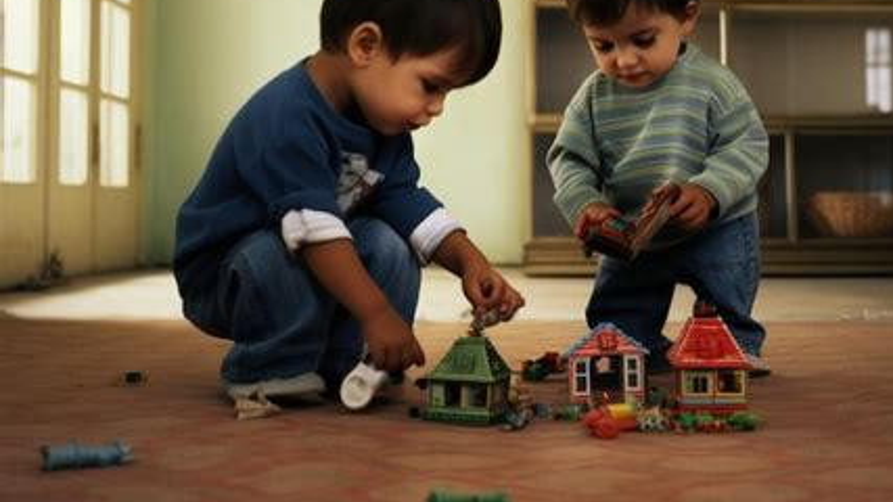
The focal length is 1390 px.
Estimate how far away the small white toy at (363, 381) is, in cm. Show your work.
Edges: (374, 364), (345, 409)
Physical size ≈ 6.2 cm
Size in the image = √((374 - 345)² + (409 - 364)²) = 54 px
Distance from the camera = focal length · physical size / size in the image = 1390 · 6.2 / 54 = 159.6 cm
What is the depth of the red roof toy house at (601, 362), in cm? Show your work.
Edges: (607, 324), (607, 398)
Physical size ≈ 9.0 cm
Size in the image = 398 - 324 = 74 px
Distance from the camera = focal length · physical size / size in the image = 1390 · 9.0 / 74 = 169.1 cm
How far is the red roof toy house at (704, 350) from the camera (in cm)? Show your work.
Edges: (705, 305), (705, 411)
Physical size ≈ 12.1 cm
Size in the image = 411 - 305 = 106 px
Distance from the camera = focal length · physical size / size in the image = 1390 · 12.1 / 106 = 158.7 cm
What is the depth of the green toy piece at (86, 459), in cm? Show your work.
Edges: (39, 459), (131, 453)
Physical size ≈ 8.4 cm
Size in the image = √((131 - 39)² + (459 - 453)²) = 92 px
Distance from the camera = focal length · physical size / size in the image = 1390 · 8.4 / 92 = 126.9 cm
